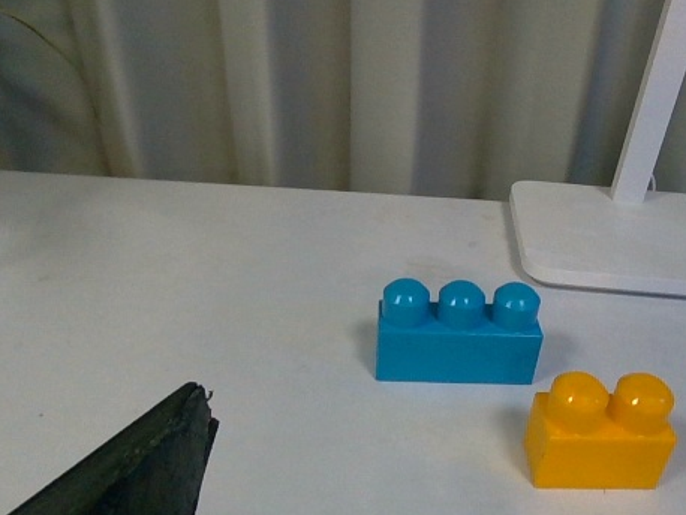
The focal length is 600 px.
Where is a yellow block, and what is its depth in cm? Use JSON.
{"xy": [593, 437], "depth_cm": 28.2}
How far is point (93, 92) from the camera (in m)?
0.610
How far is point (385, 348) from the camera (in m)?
0.346
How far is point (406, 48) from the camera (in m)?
0.556
